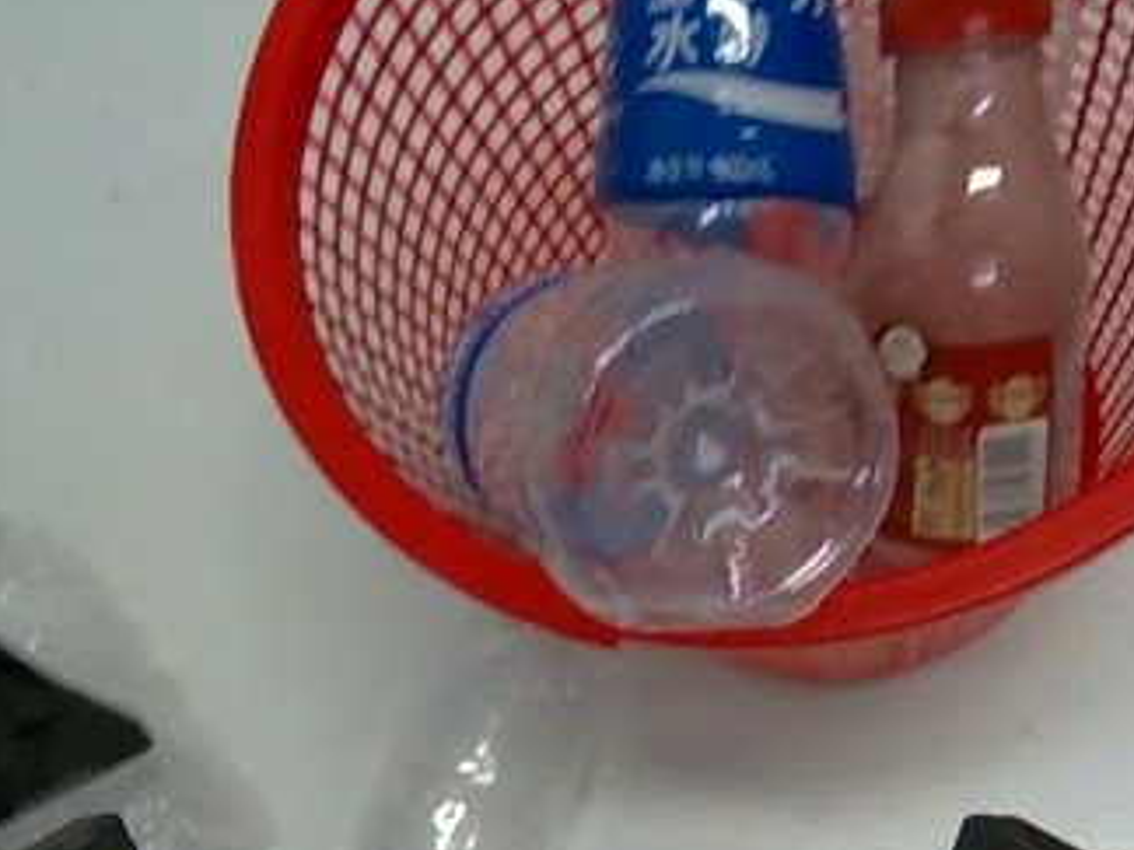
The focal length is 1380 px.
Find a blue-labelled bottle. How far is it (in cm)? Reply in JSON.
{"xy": [729, 82], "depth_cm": 33.3}
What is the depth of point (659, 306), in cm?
23.3
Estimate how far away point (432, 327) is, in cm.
39.2
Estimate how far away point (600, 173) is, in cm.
36.3
